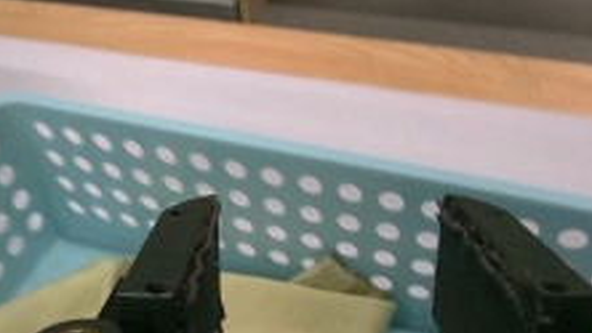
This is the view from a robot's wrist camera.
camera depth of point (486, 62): 414 millimeters
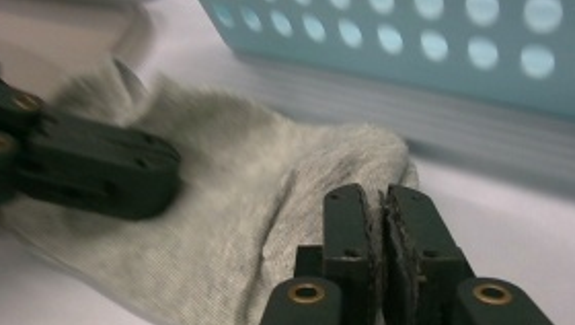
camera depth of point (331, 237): 76 millimeters
